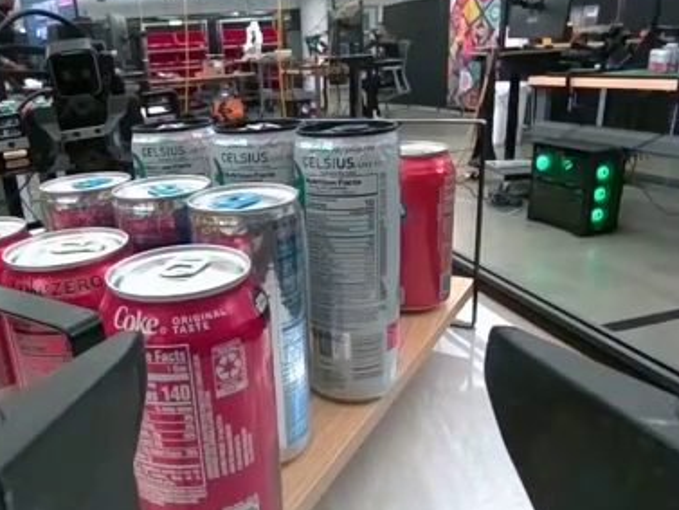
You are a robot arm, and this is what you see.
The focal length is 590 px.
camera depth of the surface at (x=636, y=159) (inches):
147.6
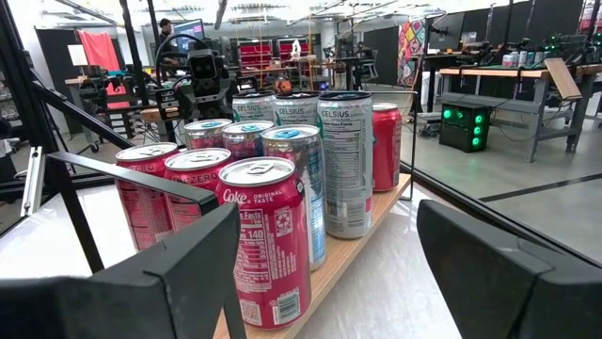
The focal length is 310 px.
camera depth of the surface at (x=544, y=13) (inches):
122.6
